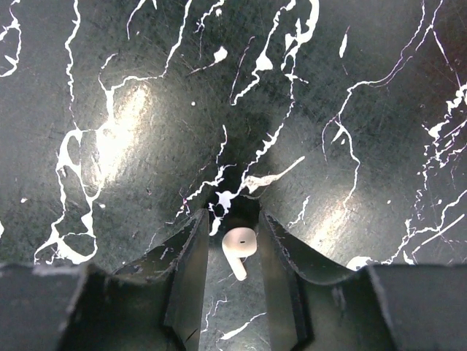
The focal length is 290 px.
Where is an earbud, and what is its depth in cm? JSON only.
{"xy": [238, 241], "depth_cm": 14.8}
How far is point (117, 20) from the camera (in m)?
0.129
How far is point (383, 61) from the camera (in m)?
0.140
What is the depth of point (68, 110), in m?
0.136
